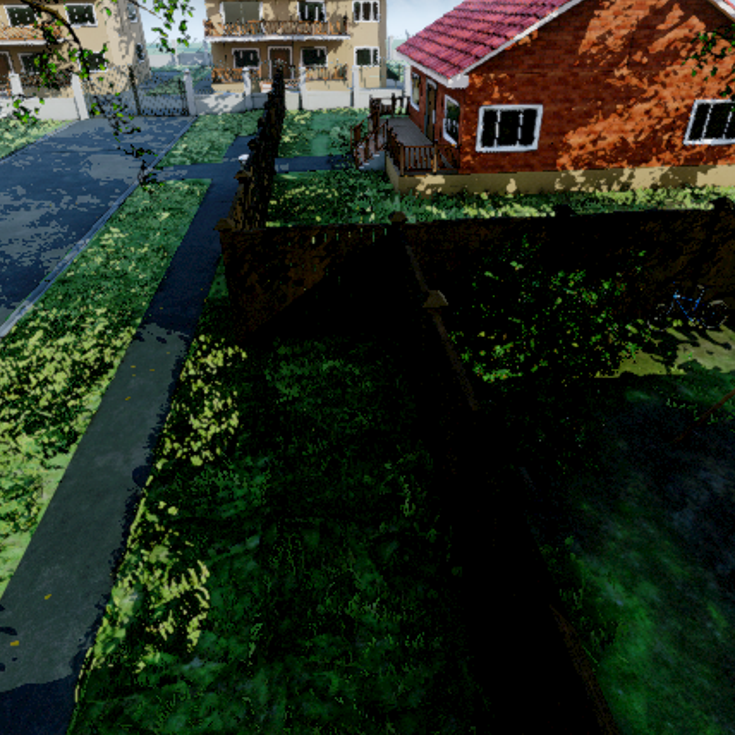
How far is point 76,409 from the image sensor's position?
9.34m

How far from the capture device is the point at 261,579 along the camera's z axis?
667cm

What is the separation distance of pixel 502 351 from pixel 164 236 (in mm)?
11492

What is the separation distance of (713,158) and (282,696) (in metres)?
20.4

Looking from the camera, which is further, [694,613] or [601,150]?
[601,150]

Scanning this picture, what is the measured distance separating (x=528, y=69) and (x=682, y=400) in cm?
1171

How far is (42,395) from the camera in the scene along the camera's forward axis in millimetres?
9576

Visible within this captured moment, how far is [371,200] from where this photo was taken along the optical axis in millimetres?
16943

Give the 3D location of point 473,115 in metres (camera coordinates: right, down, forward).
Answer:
(3.30, -7.90, 16.50)

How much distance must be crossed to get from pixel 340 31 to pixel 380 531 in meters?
41.4

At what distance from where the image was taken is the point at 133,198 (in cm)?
1863

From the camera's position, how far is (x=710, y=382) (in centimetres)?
954

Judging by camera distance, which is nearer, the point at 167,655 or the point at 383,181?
the point at 167,655

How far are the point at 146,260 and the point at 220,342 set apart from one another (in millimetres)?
5082

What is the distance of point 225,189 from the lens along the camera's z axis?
63.1 ft

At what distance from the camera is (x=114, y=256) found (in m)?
14.6

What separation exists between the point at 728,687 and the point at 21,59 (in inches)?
1959

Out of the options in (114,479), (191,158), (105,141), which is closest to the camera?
(114,479)

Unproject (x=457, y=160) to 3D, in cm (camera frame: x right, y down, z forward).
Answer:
(298, -688, 1755)

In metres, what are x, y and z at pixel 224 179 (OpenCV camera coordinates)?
(-5.45, -7.22, 20.28)

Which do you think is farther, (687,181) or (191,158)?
(191,158)

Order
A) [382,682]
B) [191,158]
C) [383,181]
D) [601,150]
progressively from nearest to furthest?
[382,682] → [601,150] → [383,181] → [191,158]

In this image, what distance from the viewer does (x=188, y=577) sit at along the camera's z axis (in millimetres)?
6743
